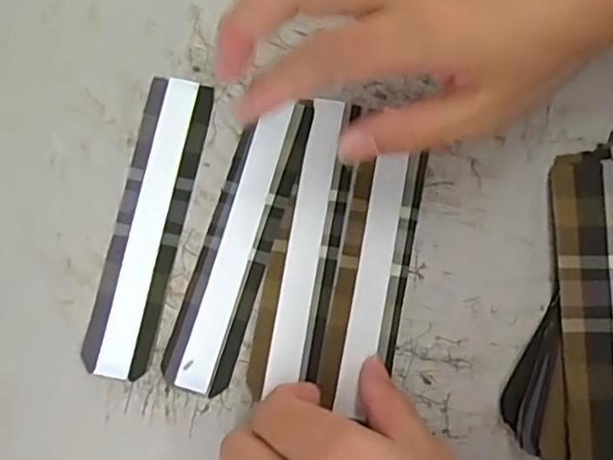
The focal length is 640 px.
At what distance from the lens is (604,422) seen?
0.266m

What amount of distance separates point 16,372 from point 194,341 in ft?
0.266

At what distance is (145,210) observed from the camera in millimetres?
301

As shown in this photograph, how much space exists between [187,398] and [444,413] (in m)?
0.114

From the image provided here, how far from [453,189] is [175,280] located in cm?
13.7

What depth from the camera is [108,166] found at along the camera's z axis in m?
0.306

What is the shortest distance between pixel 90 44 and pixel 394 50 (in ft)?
0.552

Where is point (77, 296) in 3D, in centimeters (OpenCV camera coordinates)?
(-10.5, 3.1, 29.4)

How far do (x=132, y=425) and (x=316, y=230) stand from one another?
12.0cm

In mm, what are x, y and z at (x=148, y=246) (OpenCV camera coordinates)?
(-74, 8, 298)

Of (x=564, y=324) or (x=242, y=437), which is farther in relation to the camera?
(x=564, y=324)

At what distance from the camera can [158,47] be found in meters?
0.316

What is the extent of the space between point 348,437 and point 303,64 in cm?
13.1

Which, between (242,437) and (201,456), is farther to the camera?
(201,456)

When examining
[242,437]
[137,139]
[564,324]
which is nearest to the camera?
[242,437]

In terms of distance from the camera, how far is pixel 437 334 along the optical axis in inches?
11.33

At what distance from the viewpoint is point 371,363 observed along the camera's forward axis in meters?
0.276

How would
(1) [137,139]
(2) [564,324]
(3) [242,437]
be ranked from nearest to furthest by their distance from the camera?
1. (3) [242,437]
2. (2) [564,324]
3. (1) [137,139]

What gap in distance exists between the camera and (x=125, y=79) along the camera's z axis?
0.313 meters

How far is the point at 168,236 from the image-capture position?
0.983 ft

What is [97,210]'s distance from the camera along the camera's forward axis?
30.2 centimetres

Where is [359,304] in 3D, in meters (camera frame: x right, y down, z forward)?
(0.024, 0.034, 0.291)

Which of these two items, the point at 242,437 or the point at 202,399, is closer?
the point at 242,437
